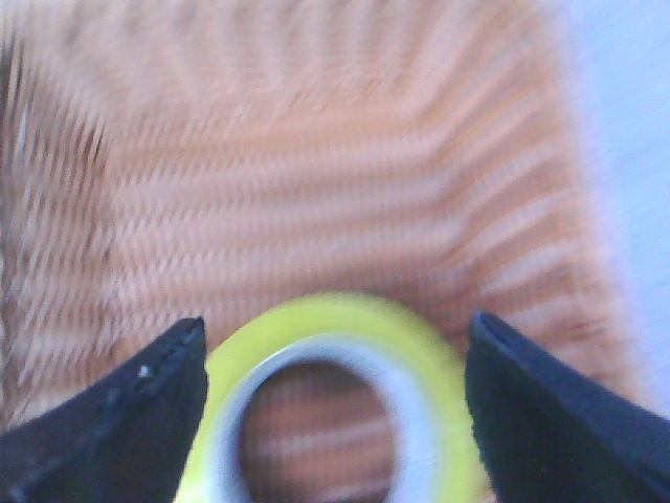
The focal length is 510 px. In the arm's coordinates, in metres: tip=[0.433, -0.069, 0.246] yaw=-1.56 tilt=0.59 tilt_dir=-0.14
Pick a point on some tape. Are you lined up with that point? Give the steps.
Tape: pixel (371, 335)
Where the gripper would land: (298, 362)
Error right in the picture ≈ 0.021 m
Error up in the picture ≈ 0.011 m
Picture right, in the arm's axes = (cos(yaw), sin(yaw)) = (cos(-1.56), sin(-1.56)) = (0.011, -1.000)
Picture up, in the arm's axes = (-sin(yaw), cos(yaw)) = (1.000, 0.011)
Move = error right × picture right + error up × picture up = 0.021 × (0.011, -1.000) + 0.011 × (1.000, 0.011) = (0.011, -0.021) m
New position = tip + move = (0.433, -0.069) + (0.011, -0.021) = (0.444, -0.090) m
Distance to move = √(0.011² + (-0.021)²) = 0.024 m
Lined up (within 0.02 m)? 0.024 ≥ 0.02, so no
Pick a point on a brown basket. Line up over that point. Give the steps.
Brown basket: pixel (220, 161)
Where the gripper would land: (298, 362)
Error right in the picture ≈ -0.042 m
Error up in the picture ≈ 0.089 m
Picture right, in the arm's axes = (cos(yaw), sin(yaw)) = (cos(-1.56), sin(-1.56)) = (0.011, -1.000)
Picture up, in the arm's axes = (-sin(yaw), cos(yaw)) = (1.000, 0.011)
Move = error right × picture right + error up × picture up = -0.042 × (0.011, -1.000) + 0.089 × (1.000, 0.011) = (0.089, 0.043) m
New position = tip + move = (0.433, -0.069) + (0.089, 0.043) = (0.522, -0.026) m
Distance to move = √(0.089² + 0.043²) = 0.099 m
Lined up already (within 0.02 m)? 0.099 ≥ 0.02, so no
